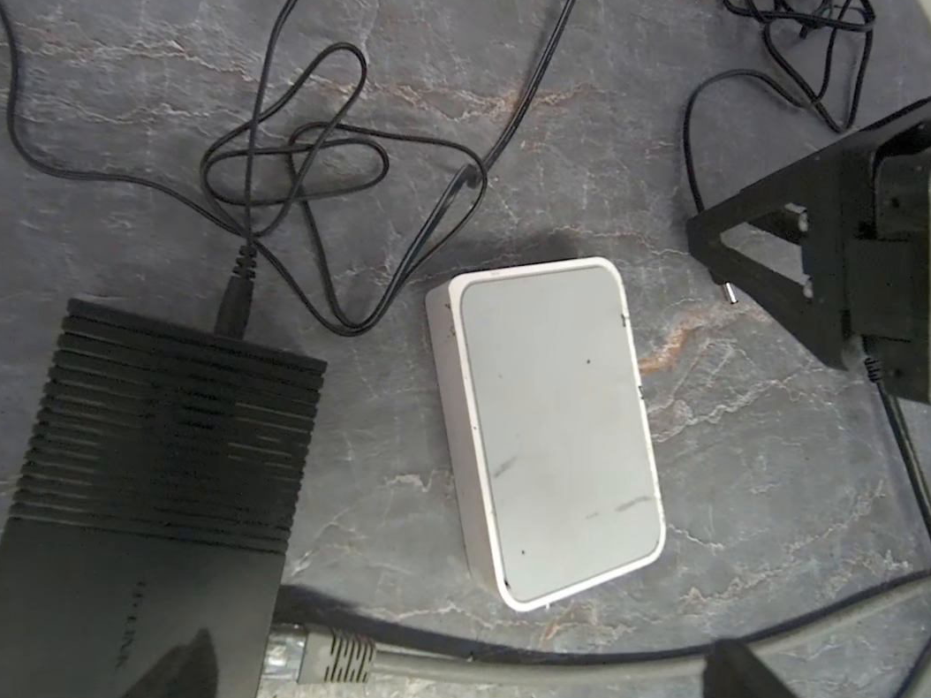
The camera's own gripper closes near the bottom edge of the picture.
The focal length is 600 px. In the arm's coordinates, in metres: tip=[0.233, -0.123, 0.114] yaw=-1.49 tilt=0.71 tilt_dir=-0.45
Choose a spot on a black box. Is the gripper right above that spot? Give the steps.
Black box: pixel (153, 519)
Going straight down, the gripper lands at: (302, 556)
Gap right in the picture ≈ -0.044 m
Gap up in the picture ≈ 0.017 m
Picture right, in the arm's axes = (cos(yaw), sin(yaw)) = (cos(-1.49), sin(-1.49)) = (0.081, -0.997)
Picture up, in the arm's axes = (-sin(yaw), cos(yaw)) = (0.997, 0.081)
Move = gap right · picture right + gap up · picture up = -0.044 · (0.081, -0.997) + 0.017 · (0.997, 0.081) = (0.013, 0.045) m
Target = tip + move = (0.233, -0.123) + (0.013, 0.045) = (0.246, -0.078) m
Length of the move = √(0.013² + 0.045²) = 0.047 m
Lined up (within 0.02 m)? 0.047 ≥ 0.02, so no
